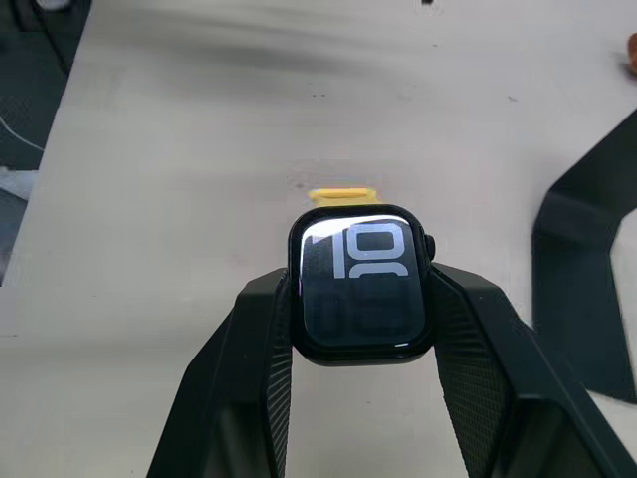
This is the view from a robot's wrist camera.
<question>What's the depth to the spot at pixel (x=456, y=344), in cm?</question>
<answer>approx. 7.7cm</answer>
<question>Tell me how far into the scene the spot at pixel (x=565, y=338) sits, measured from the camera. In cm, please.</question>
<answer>approx. 20.2cm</answer>
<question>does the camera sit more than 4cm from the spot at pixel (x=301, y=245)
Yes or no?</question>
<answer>yes</answer>
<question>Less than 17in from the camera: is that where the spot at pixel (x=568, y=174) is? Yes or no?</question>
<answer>yes</answer>
